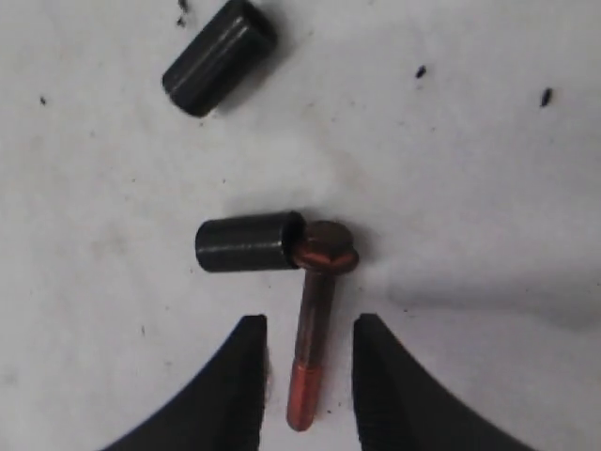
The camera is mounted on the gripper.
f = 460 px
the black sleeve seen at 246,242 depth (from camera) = 14 centimeters
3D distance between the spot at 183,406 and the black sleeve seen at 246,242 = 7 centimeters
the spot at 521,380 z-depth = 13 centimeters
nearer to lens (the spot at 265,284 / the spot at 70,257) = The spot at 265,284
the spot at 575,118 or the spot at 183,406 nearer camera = The spot at 183,406
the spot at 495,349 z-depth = 13 centimeters
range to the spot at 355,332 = 10 centimeters
